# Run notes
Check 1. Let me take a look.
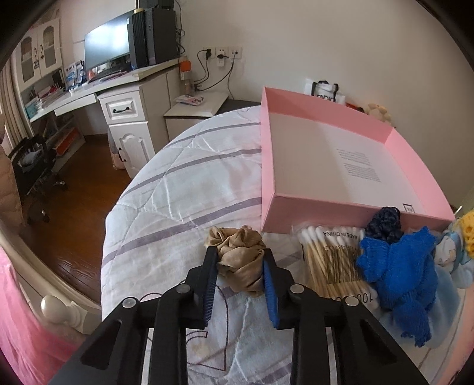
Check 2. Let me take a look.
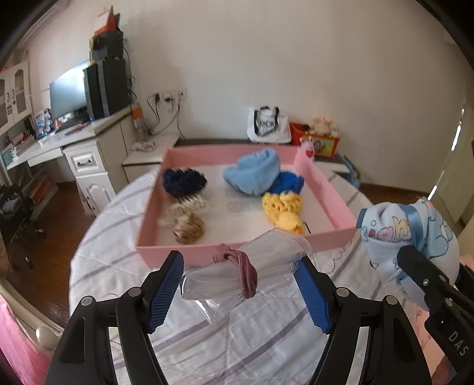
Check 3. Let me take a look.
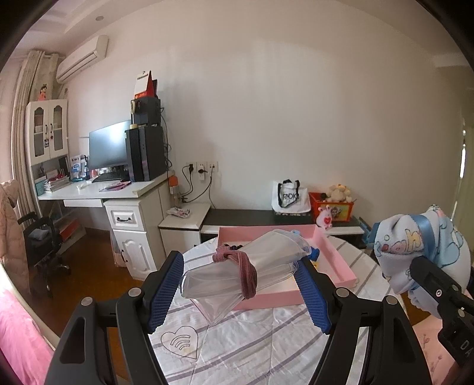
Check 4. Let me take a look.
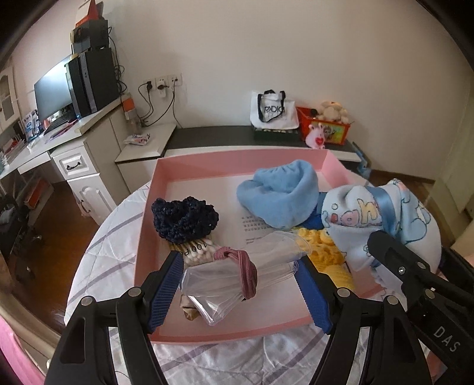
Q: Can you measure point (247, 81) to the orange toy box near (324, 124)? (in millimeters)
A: ~533 mm
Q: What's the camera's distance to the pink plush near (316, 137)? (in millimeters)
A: ~969 mm
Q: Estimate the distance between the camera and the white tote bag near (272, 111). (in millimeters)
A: ~966 mm
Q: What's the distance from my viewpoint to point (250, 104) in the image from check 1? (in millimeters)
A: ~1117 mm
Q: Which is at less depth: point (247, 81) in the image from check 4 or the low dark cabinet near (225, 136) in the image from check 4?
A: point (247, 81) in the image from check 4
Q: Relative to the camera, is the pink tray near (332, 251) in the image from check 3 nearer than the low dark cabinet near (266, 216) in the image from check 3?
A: yes
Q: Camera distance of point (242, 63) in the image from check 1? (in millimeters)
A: ~1022 mm
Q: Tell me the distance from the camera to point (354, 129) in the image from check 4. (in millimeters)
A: ~1144 mm
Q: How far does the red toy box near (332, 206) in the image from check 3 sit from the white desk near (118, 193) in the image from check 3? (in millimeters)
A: ~1590 mm
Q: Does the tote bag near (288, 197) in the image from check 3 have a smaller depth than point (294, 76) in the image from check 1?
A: no
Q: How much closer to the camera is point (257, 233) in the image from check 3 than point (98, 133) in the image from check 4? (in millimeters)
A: 150 mm
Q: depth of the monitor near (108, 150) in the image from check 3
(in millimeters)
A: ~1362 mm
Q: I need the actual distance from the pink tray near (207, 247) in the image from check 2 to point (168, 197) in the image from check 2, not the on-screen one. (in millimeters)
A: ~162 mm
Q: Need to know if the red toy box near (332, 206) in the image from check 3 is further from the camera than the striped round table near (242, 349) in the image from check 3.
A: yes
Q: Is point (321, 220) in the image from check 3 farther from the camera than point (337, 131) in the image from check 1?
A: yes
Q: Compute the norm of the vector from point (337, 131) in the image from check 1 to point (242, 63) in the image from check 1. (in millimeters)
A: ~1132 mm
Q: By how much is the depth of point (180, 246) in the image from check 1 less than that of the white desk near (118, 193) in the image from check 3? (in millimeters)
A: 929 mm
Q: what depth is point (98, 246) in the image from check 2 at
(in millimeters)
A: ~256 mm
